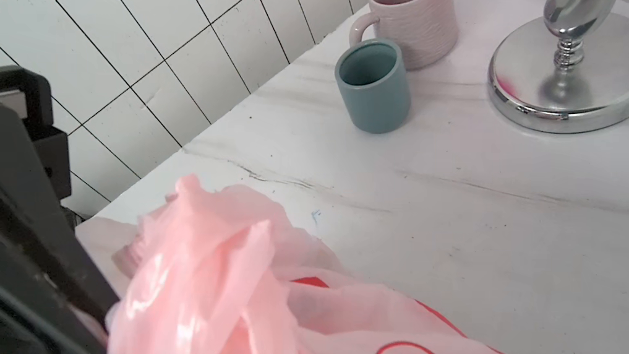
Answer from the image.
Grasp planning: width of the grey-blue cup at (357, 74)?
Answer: I'd say 0.070 meters.
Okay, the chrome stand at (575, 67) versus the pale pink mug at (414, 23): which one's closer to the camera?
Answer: It looks like the chrome stand is nearer.
